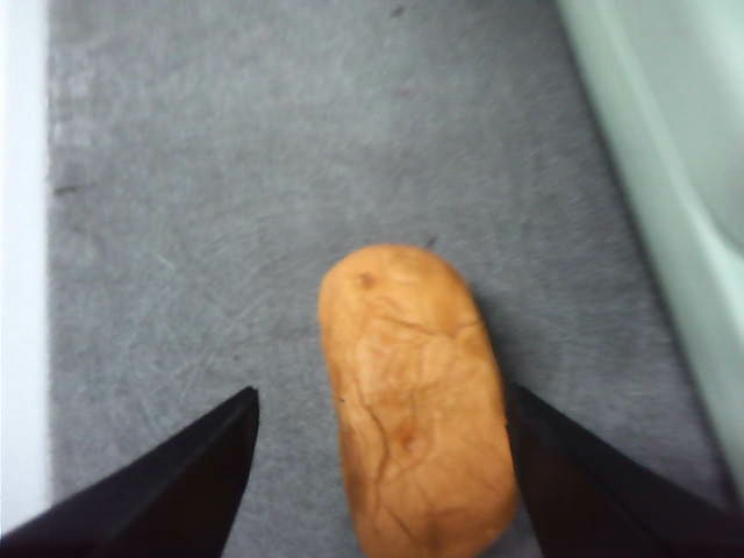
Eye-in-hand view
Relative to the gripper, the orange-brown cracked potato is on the right.
